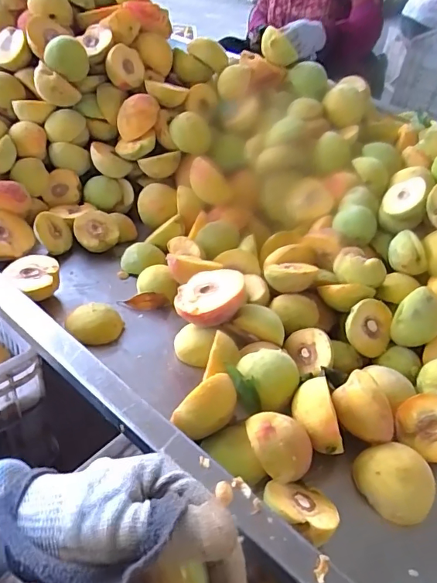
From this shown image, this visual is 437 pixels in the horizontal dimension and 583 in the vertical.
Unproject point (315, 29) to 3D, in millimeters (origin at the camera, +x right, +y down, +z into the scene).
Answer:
(241, -648, 1179)

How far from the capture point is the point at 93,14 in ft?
2.384

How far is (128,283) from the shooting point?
0.592 metres

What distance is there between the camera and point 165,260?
0.587 meters

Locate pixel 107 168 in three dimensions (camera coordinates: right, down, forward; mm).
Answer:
(-164, -180, 692)

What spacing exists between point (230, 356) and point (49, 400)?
15.97 inches

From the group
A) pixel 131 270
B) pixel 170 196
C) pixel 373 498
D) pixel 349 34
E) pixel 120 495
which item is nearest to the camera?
pixel 120 495

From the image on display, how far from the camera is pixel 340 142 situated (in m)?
0.691

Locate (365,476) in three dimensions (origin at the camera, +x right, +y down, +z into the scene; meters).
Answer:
(0.122, 0.155, 0.392)

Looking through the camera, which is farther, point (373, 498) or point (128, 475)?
point (373, 498)

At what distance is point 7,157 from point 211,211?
0.292m

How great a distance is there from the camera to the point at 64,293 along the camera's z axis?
1.921ft

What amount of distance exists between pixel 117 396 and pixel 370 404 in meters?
0.214

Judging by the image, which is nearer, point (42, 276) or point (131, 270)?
point (42, 276)

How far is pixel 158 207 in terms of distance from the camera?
0.674 metres

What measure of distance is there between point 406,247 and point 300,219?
13.3cm

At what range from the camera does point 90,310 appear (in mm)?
510

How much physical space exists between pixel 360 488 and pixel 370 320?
0.593 ft

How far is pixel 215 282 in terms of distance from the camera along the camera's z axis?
19.40 inches

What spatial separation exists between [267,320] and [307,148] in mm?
315

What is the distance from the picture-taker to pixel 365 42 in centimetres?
145.4

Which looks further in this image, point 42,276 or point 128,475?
point 42,276

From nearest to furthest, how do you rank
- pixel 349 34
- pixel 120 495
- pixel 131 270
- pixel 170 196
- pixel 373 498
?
1. pixel 120 495
2. pixel 373 498
3. pixel 131 270
4. pixel 170 196
5. pixel 349 34
